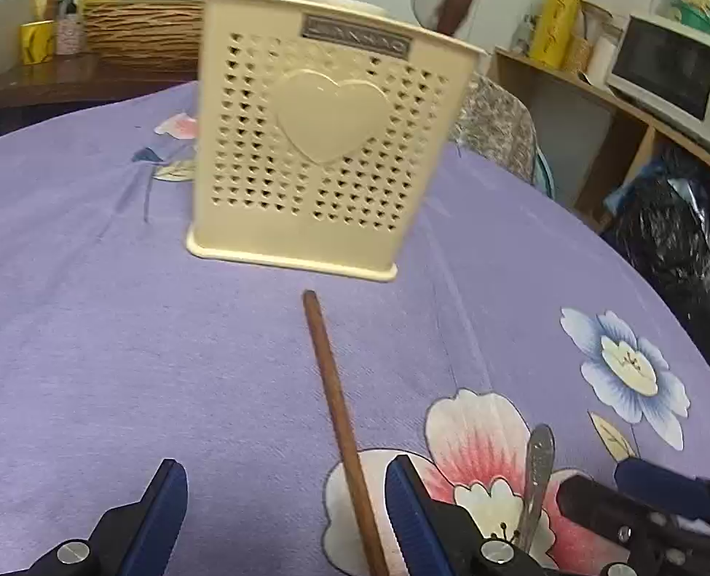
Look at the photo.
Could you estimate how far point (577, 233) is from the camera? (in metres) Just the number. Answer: 0.488
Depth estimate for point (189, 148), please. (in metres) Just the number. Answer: 0.379
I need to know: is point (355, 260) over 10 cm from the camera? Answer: yes
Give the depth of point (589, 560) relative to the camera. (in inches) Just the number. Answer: 6.2
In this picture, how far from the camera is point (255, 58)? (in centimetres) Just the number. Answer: 18.9
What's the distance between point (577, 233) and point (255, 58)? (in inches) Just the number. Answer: 17.0
